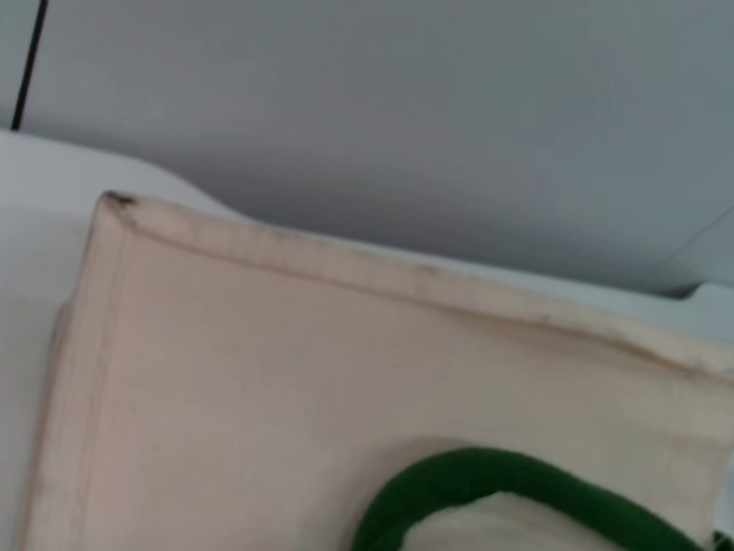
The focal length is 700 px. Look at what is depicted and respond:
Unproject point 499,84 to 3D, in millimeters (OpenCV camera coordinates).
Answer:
(80, -111, 403)

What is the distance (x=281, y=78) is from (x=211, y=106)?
0.04 meters

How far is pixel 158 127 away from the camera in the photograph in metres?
0.40

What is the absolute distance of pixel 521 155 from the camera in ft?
1.47

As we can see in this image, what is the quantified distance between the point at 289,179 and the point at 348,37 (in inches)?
4.02

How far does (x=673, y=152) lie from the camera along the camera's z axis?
45.1cm

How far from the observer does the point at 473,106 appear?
0.41 metres

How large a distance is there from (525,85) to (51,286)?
0.28 meters

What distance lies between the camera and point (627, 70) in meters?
0.40

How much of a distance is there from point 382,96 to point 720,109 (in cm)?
20.5

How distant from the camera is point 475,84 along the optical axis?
1.317 ft

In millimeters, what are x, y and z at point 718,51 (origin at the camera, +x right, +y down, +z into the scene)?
(200, -127, 392)

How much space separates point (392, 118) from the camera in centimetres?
41.4

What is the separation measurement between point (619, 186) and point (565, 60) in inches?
4.61

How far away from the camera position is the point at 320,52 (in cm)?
37.6

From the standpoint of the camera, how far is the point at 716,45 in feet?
1.27

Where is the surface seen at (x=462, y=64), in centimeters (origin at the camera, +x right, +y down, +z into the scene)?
(5.7, -11.9, 39.1)

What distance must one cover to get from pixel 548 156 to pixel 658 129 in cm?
6.7
